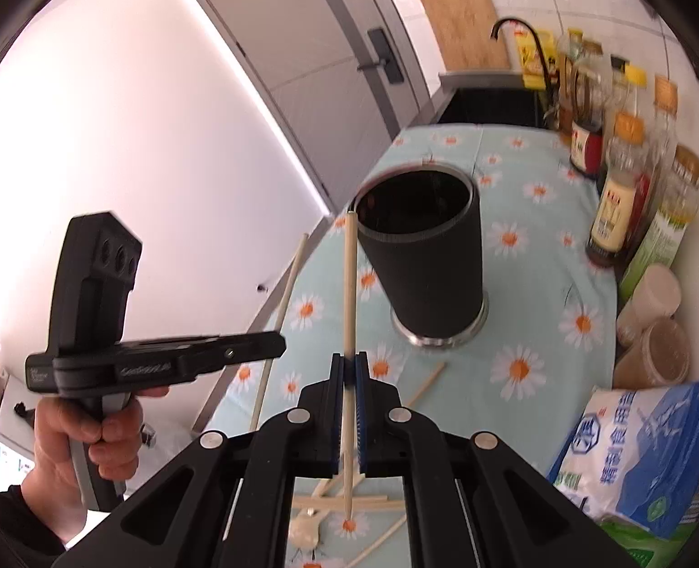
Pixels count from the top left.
For this image, determine the depth of point (453, 308).
A) 427 millimetres B) 243 millimetres
B
What's the distance from my viewpoint to point (270, 167)?
A) 989 millimetres B) 1548 millimetres
B
Next: point (368, 140) or point (391, 316), which is closer to the camera?
A) point (391, 316) B) point (368, 140)
A
Checking: how far is point (359, 320) from my camera right now?
A) 49 millimetres B) 185 millimetres C) 359 millimetres D) 95 millimetres
C
Depth reading at point (528, 329)?
A) 757 millimetres B) 444 millimetres C) 260 millimetres
C
does point (429, 478) sit further than 90 millimetres away from the lens
A) No B) Yes
A
